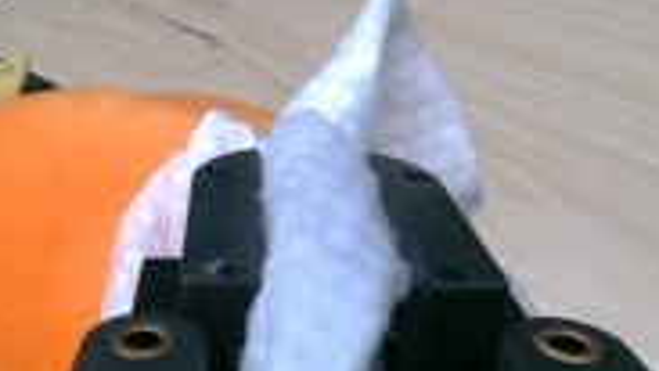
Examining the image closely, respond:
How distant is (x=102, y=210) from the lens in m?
0.115

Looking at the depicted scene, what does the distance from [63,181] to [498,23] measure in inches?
9.75

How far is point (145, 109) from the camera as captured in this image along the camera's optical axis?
135mm

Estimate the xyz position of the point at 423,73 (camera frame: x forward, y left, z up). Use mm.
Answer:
(140, -16, 20)

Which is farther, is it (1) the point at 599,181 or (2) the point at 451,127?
(1) the point at 599,181

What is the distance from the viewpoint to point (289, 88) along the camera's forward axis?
0.326 metres

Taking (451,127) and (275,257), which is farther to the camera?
(451,127)

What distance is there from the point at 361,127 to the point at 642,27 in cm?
22.4

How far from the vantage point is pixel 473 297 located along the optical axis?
0.075 meters

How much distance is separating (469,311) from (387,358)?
0.038 ft

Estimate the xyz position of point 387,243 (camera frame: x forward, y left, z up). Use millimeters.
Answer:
(85, -6, -6)

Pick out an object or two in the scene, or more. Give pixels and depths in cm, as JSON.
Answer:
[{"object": "white wipe", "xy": [315, 268], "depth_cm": 7.9}]

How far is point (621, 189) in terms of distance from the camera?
247 millimetres

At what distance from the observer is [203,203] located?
8.9 centimetres

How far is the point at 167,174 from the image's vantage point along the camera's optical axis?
0.380 ft

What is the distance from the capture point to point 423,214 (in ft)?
0.291
